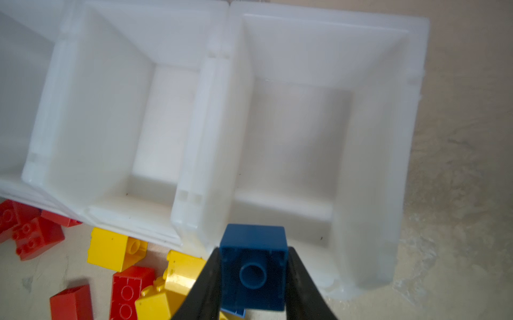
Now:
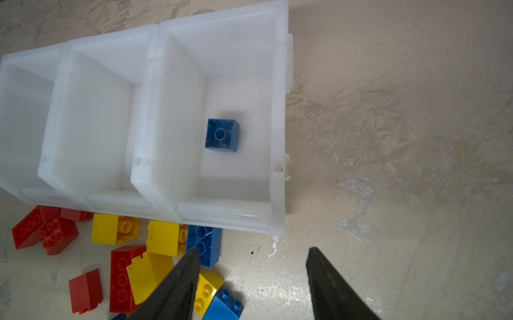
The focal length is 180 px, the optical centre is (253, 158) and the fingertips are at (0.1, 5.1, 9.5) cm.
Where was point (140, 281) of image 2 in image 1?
out of view
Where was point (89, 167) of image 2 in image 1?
[92, 170]
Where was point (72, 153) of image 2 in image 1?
[72, 153]
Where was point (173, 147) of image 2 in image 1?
[221, 175]
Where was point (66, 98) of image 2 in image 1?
[71, 75]
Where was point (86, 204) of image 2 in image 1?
[84, 217]
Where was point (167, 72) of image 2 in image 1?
[232, 77]
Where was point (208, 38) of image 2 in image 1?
[290, 39]
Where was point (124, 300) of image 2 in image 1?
out of view
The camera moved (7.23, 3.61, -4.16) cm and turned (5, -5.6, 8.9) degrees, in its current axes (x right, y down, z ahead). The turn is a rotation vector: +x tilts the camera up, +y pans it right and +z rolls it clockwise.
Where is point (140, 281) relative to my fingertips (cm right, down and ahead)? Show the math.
Same point in image 1: out of view, so can't triangulate
Depth by eye ~ 20.0 cm
Right of the camera ~ -12.6 cm
Down from the camera ~ 12.7 cm
From the fingertips = (right, down, depth) - fingertips = (-12.6, 12.7, 20.0) - (0.1, 5.1, 9.5) = (-12.7, 7.6, 10.5) cm
Is that point where the fingertips would close? no
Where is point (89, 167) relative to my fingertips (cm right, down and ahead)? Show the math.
Same point in image 1: (92, 170)
Lens distortion: small
With the camera's turn undone = (92, 170) rotated by (-5, 5.6, -8.9) degrees = (124, 206)
Parallax in y = 206 - 167 = 39 px
Pixels from centre = 206 - 158 = 48 px
Depth = (focal length * move down - pixels from centre * move ahead) / parallax = (180 * 3.61 - 48 * (-4.16)) / 39 = (649.8 - (-199.68)) / 39 = 849.48 / 39 = 21.8 cm
Right of the camera = (x - centre x) * depth / focal length = (89 - 253) * 21.8 / 180 = -19.9 cm
Down from the camera = (y - centre y) * depth / focal length = (167 - 158) * 21.8 / 180 = 1.1 cm
From the fingertips = (right, down, depth) - fingertips = (-19.9, 1.1, 21.8) - (0.1, 5.1, 9.5) = (-20.0, -4.0, 12.3) cm
Is that point where the fingertips would close? no
